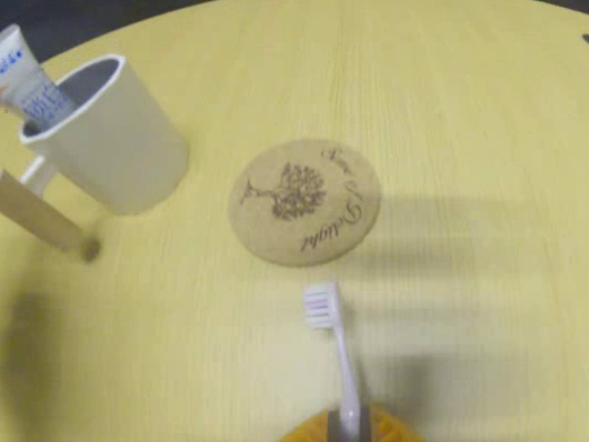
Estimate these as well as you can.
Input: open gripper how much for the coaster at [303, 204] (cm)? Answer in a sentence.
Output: The width across the coaster at [303, 204] works out to 9.0cm.
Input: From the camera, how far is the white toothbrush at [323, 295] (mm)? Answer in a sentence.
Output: Looking through the camera, the white toothbrush at [323, 295] is about 157mm away.
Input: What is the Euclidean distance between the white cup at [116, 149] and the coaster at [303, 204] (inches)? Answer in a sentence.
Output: Measured in 3D, the distance from the white cup at [116, 149] to the coaster at [303, 204] is 4.5in.
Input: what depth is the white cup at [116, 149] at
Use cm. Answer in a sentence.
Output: In this image, the depth of the white cup at [116, 149] is roughly 15.3cm.
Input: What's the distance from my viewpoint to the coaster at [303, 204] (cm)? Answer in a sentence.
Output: In this image, the depth of the coaster at [303, 204] is roughly 20.2cm.
